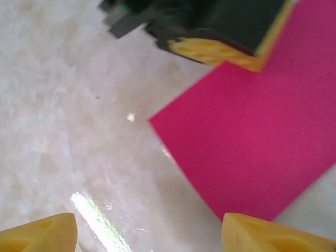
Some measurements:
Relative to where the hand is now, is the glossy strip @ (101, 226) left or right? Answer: left
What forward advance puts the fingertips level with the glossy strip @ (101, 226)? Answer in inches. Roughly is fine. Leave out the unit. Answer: 2
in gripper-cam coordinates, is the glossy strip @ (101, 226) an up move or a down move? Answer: down
